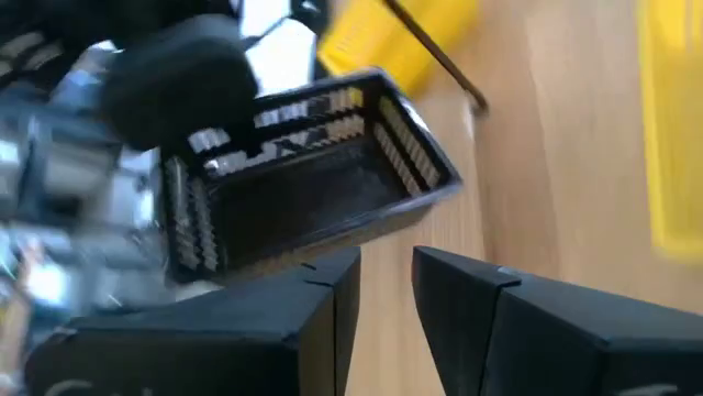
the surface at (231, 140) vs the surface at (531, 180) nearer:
surface at (231, 140)
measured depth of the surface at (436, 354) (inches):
3.3
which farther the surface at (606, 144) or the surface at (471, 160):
surface at (471, 160)
